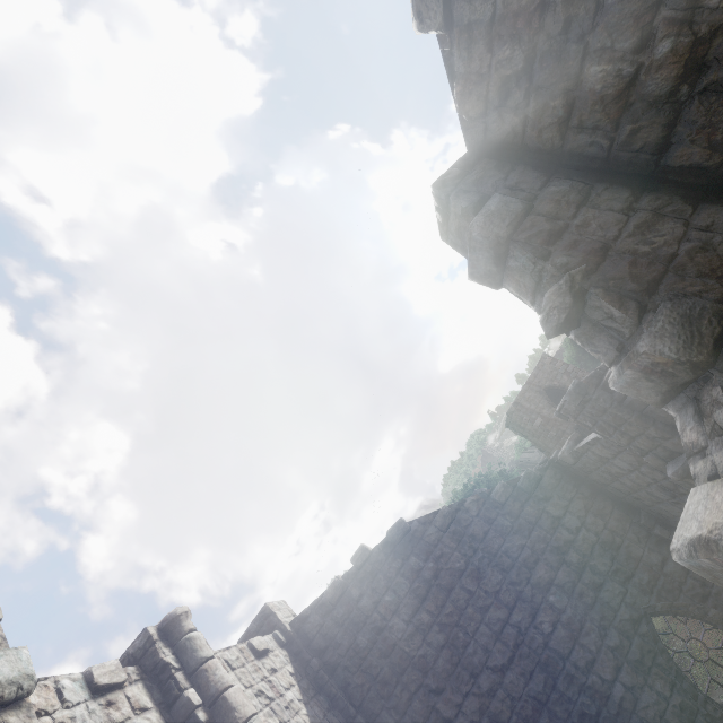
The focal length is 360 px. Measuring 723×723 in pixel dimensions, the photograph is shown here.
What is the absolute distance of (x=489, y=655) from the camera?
914 cm

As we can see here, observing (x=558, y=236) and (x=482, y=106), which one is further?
(x=482, y=106)

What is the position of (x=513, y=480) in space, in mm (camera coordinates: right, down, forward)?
(4683, 3673, 11141)

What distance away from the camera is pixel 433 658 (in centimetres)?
939

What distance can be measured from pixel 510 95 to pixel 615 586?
11.3 m

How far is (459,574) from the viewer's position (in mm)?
10180

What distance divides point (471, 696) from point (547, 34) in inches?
495

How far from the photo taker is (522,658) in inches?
353

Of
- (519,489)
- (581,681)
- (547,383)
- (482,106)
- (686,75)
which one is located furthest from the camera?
(547,383)

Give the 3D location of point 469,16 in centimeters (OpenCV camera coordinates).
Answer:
(112, -357, 374)

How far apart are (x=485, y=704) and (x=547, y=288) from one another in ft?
33.9

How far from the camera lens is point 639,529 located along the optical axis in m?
9.80

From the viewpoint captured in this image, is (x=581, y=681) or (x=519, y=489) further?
(x=519, y=489)

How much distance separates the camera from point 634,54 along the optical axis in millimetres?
3193

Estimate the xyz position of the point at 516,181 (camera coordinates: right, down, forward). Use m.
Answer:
(1.87, -2.17, 4.36)

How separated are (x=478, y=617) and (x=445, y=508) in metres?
2.77

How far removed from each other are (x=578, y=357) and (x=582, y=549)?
78.9 m

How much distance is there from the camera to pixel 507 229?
12.8ft

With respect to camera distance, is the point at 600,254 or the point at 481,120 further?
the point at 481,120

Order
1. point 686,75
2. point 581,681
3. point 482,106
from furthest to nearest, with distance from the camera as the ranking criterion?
point 581,681 → point 482,106 → point 686,75

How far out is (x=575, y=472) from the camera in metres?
10.7

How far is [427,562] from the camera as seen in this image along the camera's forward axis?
1053 cm

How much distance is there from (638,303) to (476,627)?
32.2 ft
